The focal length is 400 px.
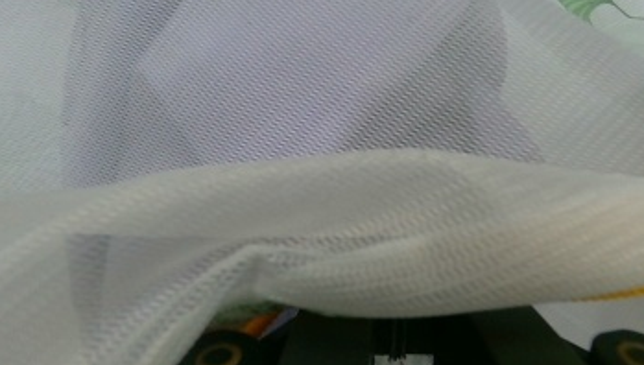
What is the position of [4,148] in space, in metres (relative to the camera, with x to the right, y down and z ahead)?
(-0.105, -0.011, 0.138)

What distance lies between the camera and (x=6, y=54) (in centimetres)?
16.1

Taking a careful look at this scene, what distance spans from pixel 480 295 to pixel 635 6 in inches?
8.57

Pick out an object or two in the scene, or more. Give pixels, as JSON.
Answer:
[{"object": "cloth", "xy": [395, 236]}]

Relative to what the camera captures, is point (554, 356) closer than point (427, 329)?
Yes

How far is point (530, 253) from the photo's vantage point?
70 mm

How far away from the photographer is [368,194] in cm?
7.6

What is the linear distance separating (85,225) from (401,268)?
0.189 feet

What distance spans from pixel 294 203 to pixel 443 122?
2.07 inches

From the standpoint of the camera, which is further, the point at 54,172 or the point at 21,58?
the point at 21,58

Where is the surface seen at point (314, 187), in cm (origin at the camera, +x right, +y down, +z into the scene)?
(-0.1, 0.1, 7.5)

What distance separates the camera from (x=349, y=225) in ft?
0.245

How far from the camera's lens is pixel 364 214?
75mm

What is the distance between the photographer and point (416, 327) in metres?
0.078

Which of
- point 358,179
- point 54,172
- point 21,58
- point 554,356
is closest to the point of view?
point 554,356

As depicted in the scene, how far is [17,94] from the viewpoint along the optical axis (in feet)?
0.494

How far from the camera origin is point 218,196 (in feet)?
0.242
